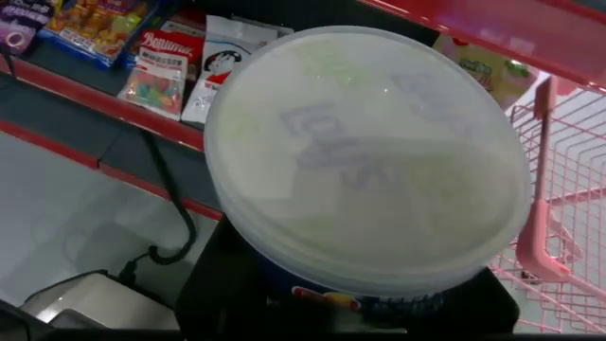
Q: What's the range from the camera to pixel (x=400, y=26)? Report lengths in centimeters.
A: 59.4cm
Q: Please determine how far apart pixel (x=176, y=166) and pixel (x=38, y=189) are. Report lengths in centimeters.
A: 46.2cm
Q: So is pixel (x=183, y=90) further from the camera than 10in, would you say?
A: Yep
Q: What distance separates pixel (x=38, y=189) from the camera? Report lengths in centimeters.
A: 100.8cm
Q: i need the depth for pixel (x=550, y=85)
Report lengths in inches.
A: 18.0in
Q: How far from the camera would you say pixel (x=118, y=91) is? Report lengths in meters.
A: 0.603m
